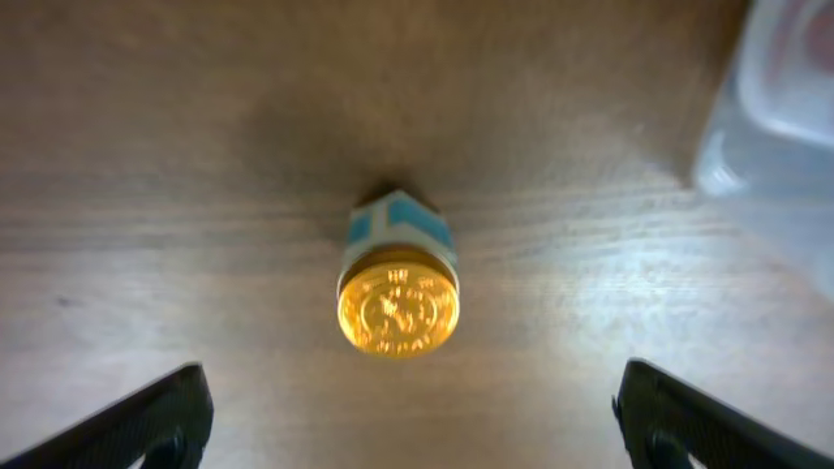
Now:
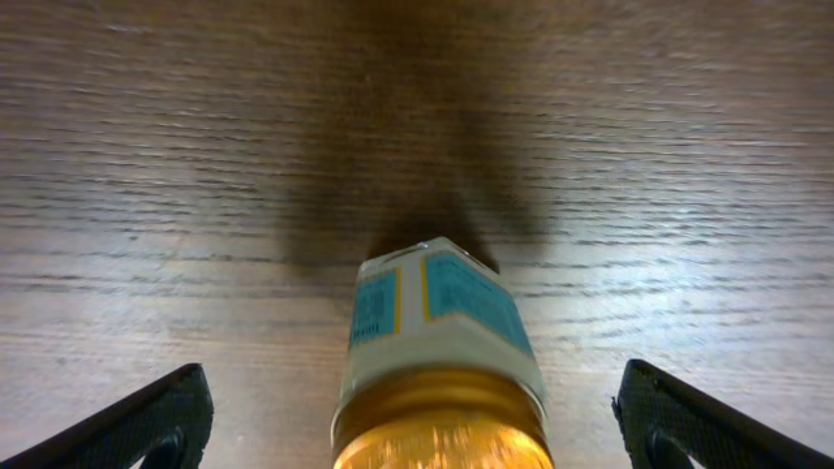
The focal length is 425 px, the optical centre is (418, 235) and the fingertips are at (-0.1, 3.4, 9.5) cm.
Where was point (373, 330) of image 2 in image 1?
[358, 239]
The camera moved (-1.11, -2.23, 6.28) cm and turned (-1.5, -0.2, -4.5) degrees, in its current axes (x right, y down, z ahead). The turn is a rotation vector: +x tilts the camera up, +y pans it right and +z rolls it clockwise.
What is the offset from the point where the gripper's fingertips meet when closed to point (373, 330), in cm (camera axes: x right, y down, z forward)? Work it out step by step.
In image 1: (358, 239)
Lens distortion: small
Corrected for the turn = (358, 239) rotated by (1.5, 0.2, 4.5) degrees = (360, 223)
Disparity in y = 223 - 330 = -107 px
Pixels from centre = 223 - 235 = -12 px
Depth = (focal length · move down - pixels from centre · move ahead) / disparity = (425 · (-2.23) - (-12) · 6.28) / (-107) = (-947.75 - (-75.36)) / (-107) = -872.39 / (-107) = 8.2 cm
Right of the camera = (x - centre x) · depth / focal length = (373 - 418) · 8.2 / 425 = -0.9 cm
Down from the camera = (y - centre y) · depth / focal length = (330 - 235) · 8.2 / 425 = 1.8 cm
Offset = (right, down, depth) - fingertips = (-0.9, 1.8, 8.2) - (-0.1, 3.4, 9.5) = (-0.8, -1.6, -1.3) cm
Would closing now pinch that exact spot? no
